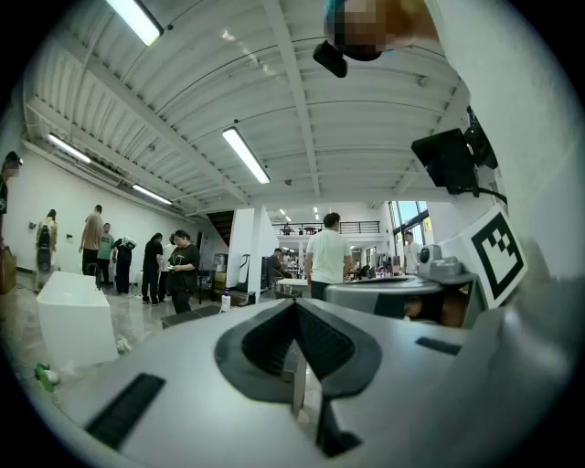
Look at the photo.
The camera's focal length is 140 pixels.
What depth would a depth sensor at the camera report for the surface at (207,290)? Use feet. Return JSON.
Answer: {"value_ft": 9.7}
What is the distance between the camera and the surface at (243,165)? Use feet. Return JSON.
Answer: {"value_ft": 7.3}
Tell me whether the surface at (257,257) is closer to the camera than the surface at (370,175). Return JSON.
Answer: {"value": false}
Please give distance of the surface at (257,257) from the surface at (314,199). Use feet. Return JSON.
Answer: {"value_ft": 5.9}
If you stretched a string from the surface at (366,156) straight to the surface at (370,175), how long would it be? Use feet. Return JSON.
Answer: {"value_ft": 1.6}
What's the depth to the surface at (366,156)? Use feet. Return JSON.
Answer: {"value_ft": 5.9}
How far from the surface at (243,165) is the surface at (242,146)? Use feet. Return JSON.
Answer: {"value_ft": 2.7}
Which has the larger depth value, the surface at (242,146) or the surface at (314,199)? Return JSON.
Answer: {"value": "surface at (314,199)"}
